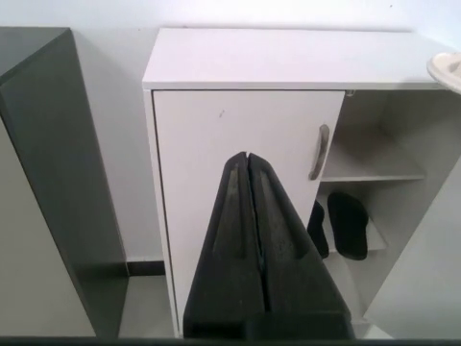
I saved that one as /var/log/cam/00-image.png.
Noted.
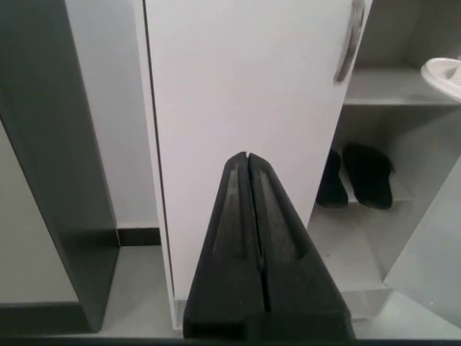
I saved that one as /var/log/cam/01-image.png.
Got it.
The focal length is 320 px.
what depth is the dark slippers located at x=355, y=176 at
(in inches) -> 27.2 inches
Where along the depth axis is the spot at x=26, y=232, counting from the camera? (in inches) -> 21.3 inches
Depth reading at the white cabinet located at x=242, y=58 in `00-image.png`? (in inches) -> 19.6 inches
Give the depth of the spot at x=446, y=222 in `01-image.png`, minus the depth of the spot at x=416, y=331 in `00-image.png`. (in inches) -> -5.8 inches
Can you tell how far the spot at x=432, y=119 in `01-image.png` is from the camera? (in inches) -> 24.0 inches
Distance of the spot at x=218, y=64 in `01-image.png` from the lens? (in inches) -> 15.9 inches
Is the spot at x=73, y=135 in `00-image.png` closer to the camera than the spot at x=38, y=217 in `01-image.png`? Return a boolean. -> false
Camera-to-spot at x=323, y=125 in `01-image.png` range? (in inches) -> 18.5 inches
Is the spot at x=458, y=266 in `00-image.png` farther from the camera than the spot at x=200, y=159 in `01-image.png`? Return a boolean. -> true
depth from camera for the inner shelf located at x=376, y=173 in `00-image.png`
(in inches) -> 24.4 inches
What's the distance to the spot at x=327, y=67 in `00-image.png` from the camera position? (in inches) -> 19.1 inches
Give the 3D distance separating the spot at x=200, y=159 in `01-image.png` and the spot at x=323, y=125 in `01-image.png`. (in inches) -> 7.6 inches
